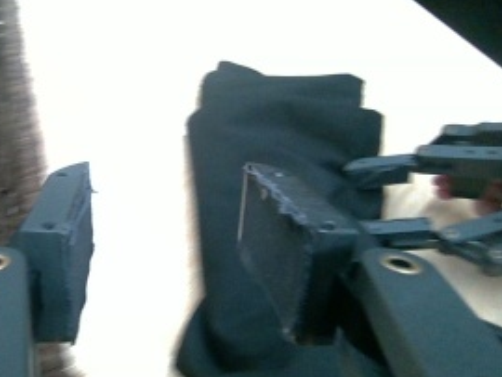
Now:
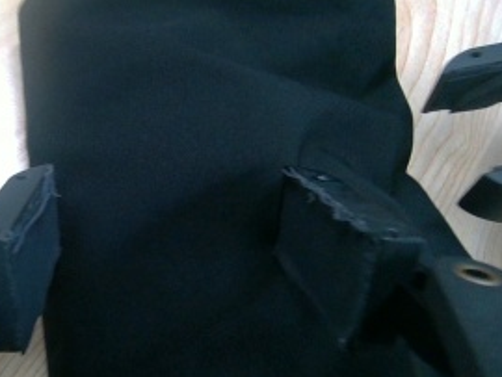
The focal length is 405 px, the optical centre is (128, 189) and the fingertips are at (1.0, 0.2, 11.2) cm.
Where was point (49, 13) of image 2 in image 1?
[204, 123]
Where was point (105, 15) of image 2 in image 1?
[232, 127]
